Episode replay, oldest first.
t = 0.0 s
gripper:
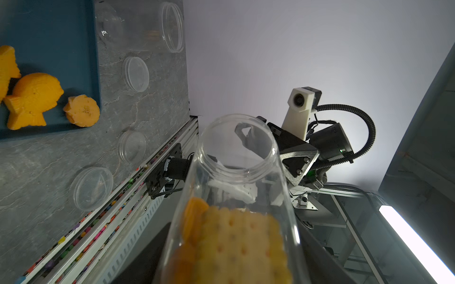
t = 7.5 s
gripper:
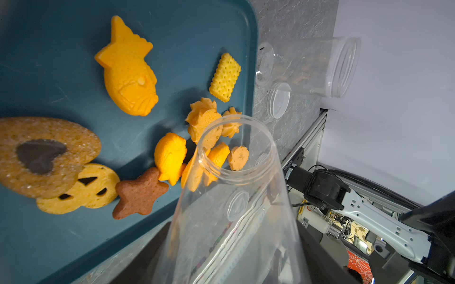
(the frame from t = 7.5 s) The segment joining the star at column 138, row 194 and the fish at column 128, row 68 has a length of 3.9 inches.
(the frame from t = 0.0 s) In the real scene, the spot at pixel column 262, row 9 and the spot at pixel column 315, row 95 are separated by 18.7 inches, point to point.
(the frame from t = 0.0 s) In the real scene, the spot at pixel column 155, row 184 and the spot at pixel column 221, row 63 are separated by 19.0 inches, point to point.
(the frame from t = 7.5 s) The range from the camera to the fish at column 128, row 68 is 4.5 inches.
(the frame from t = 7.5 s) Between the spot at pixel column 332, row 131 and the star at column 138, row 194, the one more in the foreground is the star at column 138, row 194.
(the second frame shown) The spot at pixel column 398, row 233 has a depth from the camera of 13.6 inches.
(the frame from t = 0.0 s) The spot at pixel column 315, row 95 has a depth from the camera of 9.5 inches.
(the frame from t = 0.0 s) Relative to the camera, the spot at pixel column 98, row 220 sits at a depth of 11.0 inches.
